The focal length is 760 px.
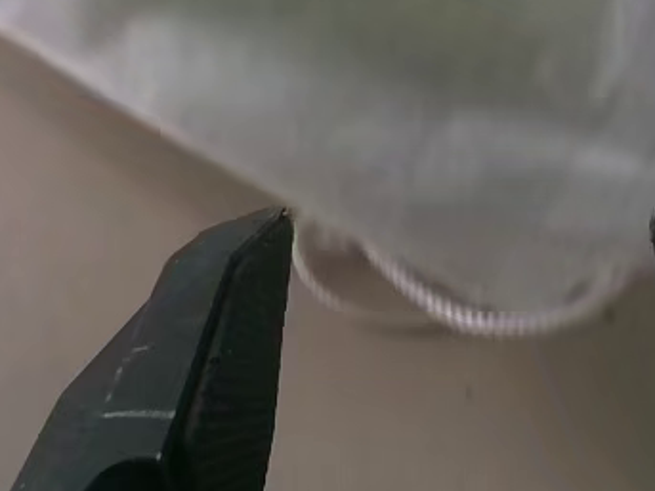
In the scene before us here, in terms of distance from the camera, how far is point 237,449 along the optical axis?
0.246ft

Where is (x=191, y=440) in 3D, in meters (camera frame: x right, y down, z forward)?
(-0.011, 0.016, 0.064)

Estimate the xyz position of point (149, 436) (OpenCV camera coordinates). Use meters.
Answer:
(-0.014, 0.015, 0.063)

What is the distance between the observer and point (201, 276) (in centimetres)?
7.9

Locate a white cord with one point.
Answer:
(424, 300)

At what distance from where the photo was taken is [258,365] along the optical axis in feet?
0.27

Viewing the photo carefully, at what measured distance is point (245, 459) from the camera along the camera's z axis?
3.03 inches

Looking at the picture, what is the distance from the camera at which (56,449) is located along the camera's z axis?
65mm

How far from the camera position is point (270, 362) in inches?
3.47

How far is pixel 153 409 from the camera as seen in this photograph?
6.5 cm

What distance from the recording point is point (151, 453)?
0.201 ft
